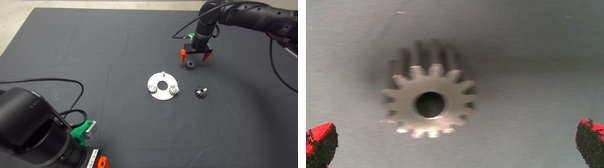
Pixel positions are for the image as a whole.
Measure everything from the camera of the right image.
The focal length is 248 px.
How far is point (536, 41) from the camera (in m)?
0.127
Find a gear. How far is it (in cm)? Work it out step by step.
Pixel: (430, 101)
Opposite edges: (423, 47), (434, 137)
Size in the image = √((434 − 423)² + (137 − 47)²) = 91 px
True size ≈ 4.4 cm
Distance from the camera = focal length × true size ÷ size in the image = 248 × 4.4 ÷ 91 = 12.0 cm
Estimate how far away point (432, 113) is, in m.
0.115
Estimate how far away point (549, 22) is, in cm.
12.3
